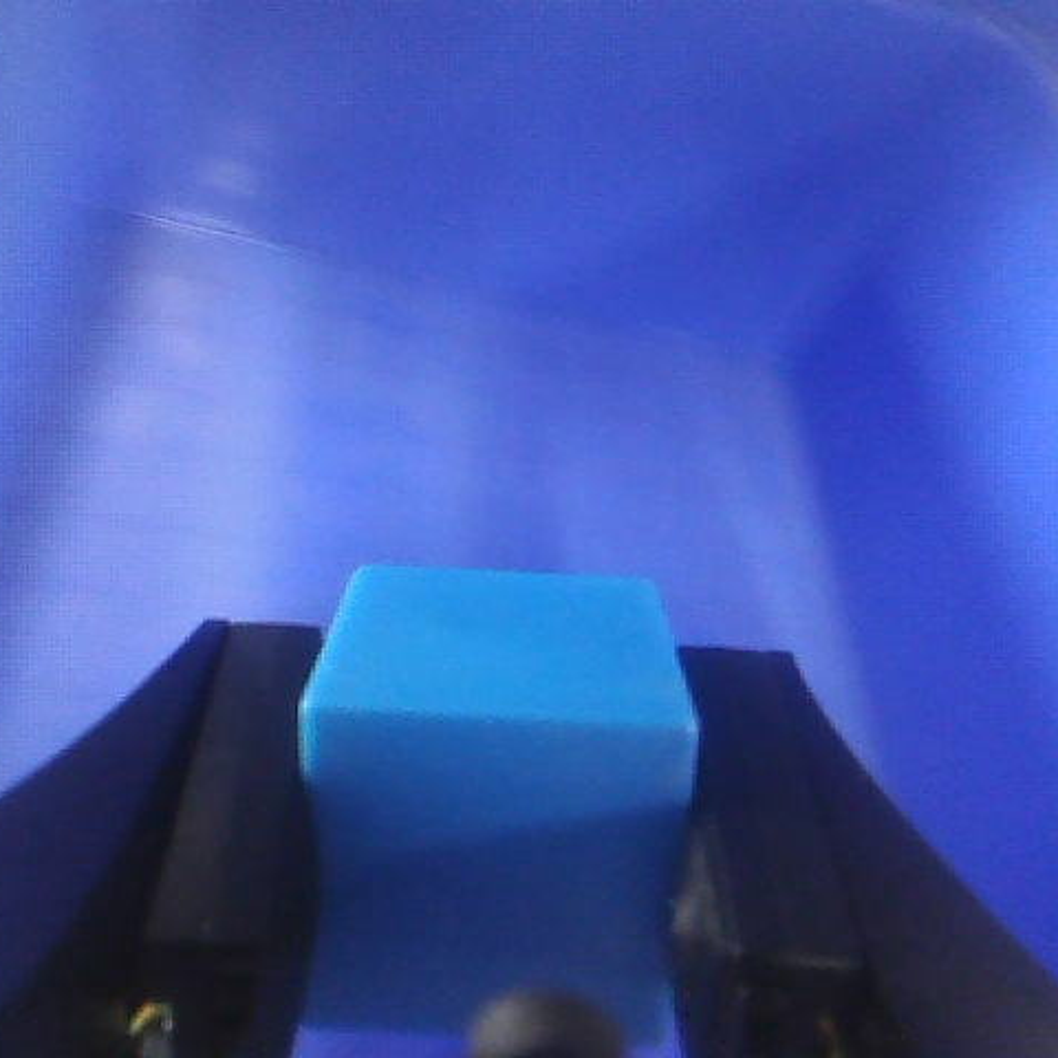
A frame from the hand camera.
Set the gripper width for the plain blue block: how wide is it?
Answer: 3.2 cm, roughly.
Find which of the plain blue block and the large blue bin lies farther from the camera.
Answer: My answer is the large blue bin.
Kindly provide the distance between the large blue bin and the plain blue block.
Answer: About 35.8 cm apart.
